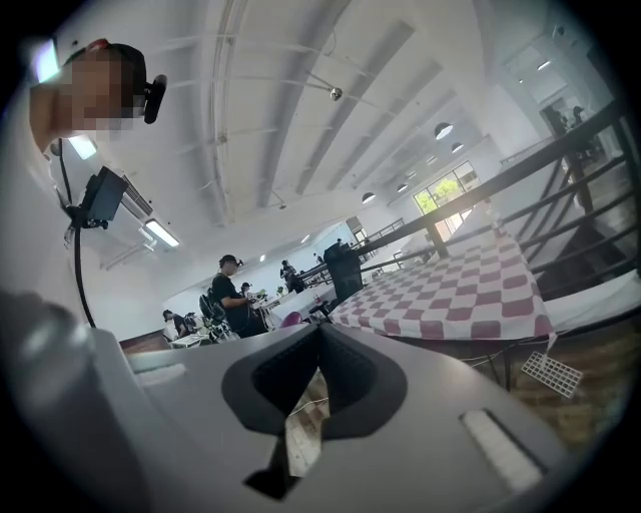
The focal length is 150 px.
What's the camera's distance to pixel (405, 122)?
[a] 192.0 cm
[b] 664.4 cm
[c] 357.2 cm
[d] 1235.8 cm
c
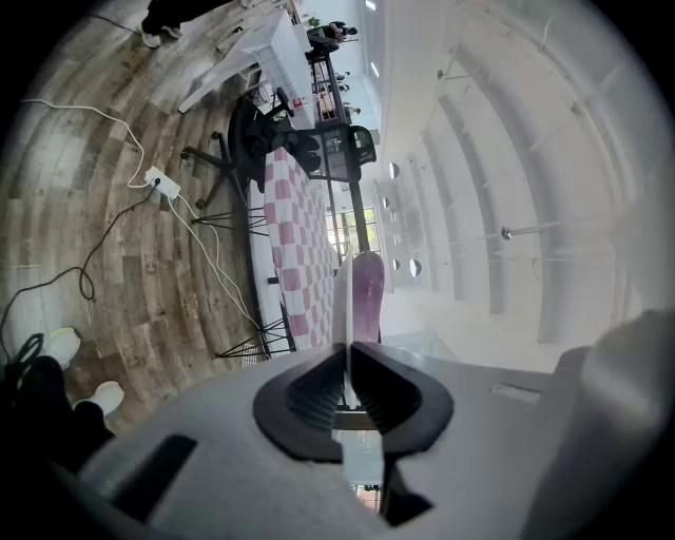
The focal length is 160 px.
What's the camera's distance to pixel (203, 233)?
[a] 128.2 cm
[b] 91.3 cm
b
